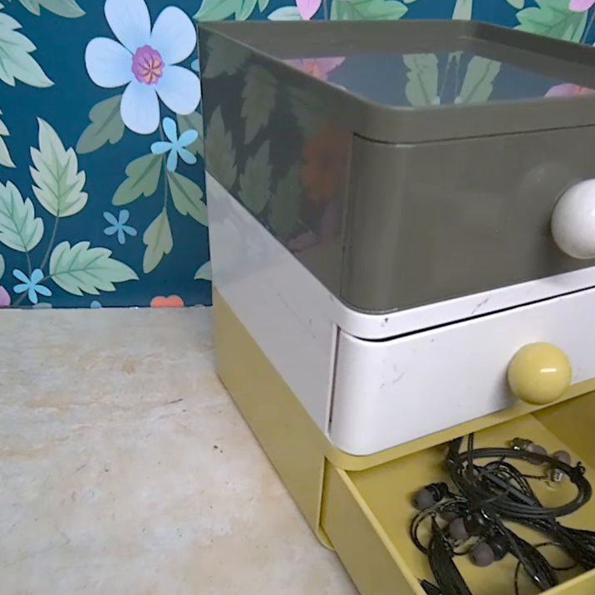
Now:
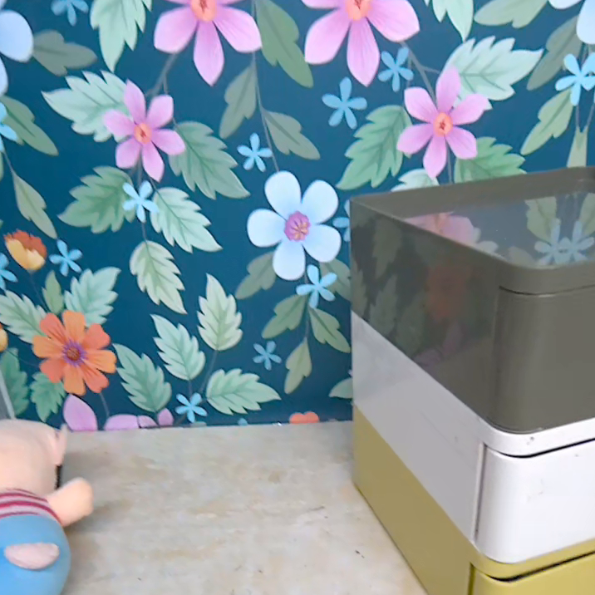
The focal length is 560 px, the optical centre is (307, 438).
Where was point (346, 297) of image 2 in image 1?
[205, 159]
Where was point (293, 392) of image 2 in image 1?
[153, 272]
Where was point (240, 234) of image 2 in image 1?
[76, 68]
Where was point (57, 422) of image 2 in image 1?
out of view
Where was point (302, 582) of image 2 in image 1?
[153, 480]
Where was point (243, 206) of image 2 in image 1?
[77, 30]
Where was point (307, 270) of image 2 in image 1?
[162, 123]
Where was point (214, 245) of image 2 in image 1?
[44, 79]
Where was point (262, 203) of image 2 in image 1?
[101, 28]
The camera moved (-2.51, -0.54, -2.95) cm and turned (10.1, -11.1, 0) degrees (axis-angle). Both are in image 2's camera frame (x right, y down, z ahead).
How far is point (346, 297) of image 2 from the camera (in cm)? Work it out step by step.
In image 1: (205, 159)
Lens distortion: small, but non-square pixels can throw off triangulation
Depth ≈ 55.6 cm
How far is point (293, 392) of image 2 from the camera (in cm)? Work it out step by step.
In image 1: (153, 272)
Lens distortion: small, but non-square pixels can throw off triangulation
Depth ≈ 60.2 cm
